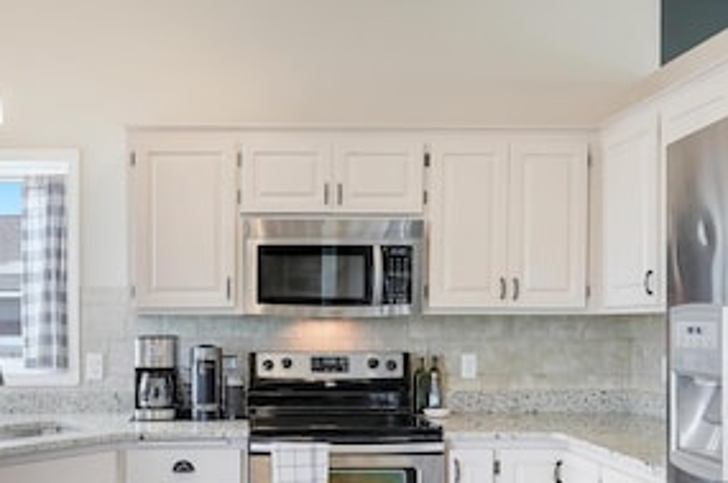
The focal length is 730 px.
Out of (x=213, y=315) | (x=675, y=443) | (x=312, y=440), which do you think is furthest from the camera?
(x=213, y=315)

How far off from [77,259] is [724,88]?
2653 mm

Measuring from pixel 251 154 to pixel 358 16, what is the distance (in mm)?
957

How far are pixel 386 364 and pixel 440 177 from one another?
0.89 meters

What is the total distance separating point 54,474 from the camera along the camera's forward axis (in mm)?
2437

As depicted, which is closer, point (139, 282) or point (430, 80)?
point (139, 282)

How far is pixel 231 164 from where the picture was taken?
3.17 m

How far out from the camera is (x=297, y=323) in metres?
3.48

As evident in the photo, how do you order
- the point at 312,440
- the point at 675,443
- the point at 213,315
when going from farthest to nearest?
1. the point at 213,315
2. the point at 312,440
3. the point at 675,443

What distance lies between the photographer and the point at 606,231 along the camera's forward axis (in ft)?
11.2

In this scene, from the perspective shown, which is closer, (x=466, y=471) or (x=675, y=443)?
(x=675, y=443)

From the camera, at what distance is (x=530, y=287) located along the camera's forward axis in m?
3.39

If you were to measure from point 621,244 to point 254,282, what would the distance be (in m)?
1.54

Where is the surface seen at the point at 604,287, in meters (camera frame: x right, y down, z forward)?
(1.01, 0.22, 3.40)

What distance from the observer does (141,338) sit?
3.19m

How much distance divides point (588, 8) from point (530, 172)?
3.15 ft

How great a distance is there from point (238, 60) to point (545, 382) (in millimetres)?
2133

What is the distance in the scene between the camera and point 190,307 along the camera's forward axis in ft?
10.2

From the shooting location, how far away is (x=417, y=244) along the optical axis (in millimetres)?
3295

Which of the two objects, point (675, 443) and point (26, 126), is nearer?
point (675, 443)

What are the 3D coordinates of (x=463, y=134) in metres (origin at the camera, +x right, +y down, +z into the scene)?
(0.40, -0.45, 3.38)

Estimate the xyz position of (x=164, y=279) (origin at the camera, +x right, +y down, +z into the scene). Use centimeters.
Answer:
(-88, 17, 309)

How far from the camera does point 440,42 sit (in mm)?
3741
